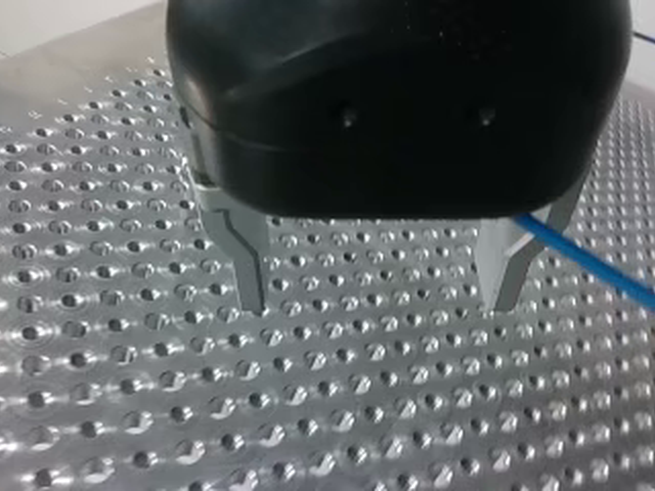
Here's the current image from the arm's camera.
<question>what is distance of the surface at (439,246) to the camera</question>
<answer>That's 0.333 meters.</answer>
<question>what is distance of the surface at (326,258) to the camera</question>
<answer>That's 0.300 meters.</answer>
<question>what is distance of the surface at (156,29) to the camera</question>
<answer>That's 0.431 meters.</answer>
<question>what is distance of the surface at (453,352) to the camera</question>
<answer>That's 0.273 meters.</answer>
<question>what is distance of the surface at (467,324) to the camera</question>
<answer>That's 0.291 meters.</answer>
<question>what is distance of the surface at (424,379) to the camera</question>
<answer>That's 0.257 meters.</answer>
